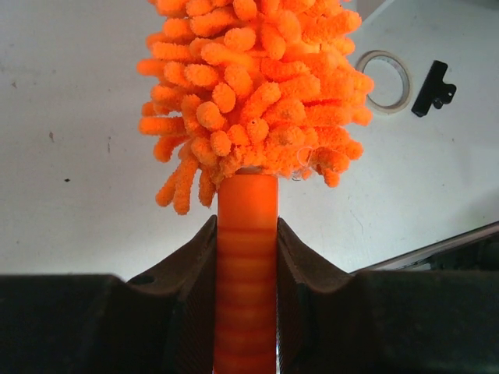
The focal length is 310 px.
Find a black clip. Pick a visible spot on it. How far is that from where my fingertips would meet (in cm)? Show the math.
Where the fingertips would meet: pixel (246, 223), depth: about 14.9 cm
Black clip: pixel (435, 93), depth: about 45.4 cm
Ahead = object depth - fingertip depth = 45.4 - 14.9 = 30.5 cm
Right of the fingertips: about 28.0 cm
Down from the fingertips: about -15.8 cm
Straight-line distance = sqrt(ahead^2 + right^2 + down^2) = sqrt(30.5^2 + 28.0^2 + (-15.8)^2) = 44.3 cm
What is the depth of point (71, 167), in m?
0.319
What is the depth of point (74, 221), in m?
0.316
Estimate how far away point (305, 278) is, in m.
0.076
